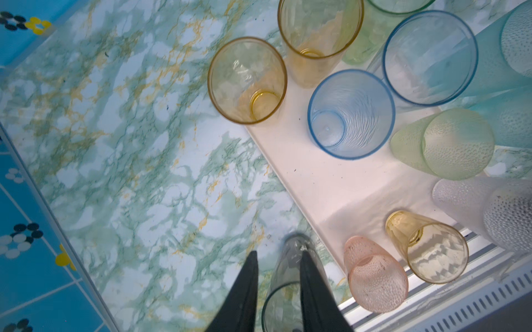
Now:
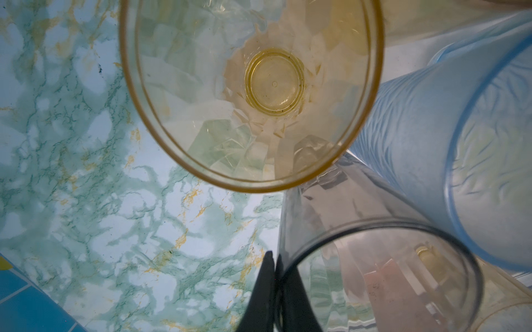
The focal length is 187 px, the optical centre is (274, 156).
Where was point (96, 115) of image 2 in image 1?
[160, 134]
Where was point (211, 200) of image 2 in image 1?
[226, 188]
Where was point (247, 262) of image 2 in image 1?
[251, 240]
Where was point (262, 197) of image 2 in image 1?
[261, 183]
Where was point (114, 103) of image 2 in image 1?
[172, 126]
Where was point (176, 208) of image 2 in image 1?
[201, 196]
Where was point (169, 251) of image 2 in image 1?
[193, 233]
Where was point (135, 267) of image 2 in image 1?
[165, 250]
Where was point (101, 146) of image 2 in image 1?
[159, 153]
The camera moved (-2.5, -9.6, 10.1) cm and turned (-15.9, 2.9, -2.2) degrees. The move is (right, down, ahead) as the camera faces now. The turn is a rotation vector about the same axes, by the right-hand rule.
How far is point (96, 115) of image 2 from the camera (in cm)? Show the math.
In image 1: (160, 134)
Lens distortion: small
With the camera's turn undone = (160, 134) rotated by (15.9, -2.9, 2.2) degrees = (139, 71)
Parallax in y = 71 - 115 = -44 px
Pixels from centre = 71 - 156 = -85 px
Depth = (focal length · move down - pixels from centre · move ahead) / parallax = (187 · (-9.6) - (-85) · 10.1) / (-44) = (-1795.2 - (-858.5)) / (-44) = -936.7 / (-44) = 21.3 cm
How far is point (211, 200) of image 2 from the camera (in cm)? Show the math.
In image 1: (226, 188)
Lens distortion: small
With the camera's turn undone = (226, 188) rotated by (15.9, -2.9, 2.2) degrees = (216, 134)
Parallax in y = 134 - 200 = -66 px
Pixels from centre = 134 - 156 = -22 px
Depth = (focal length · move down - pixels from centre · move ahead) / parallax = (187 · (-9.6) - (-22) · 10.1) / (-66) = (-1795.2 - (-222.2)) / (-66) = -1573 / (-66) = 23.8 cm
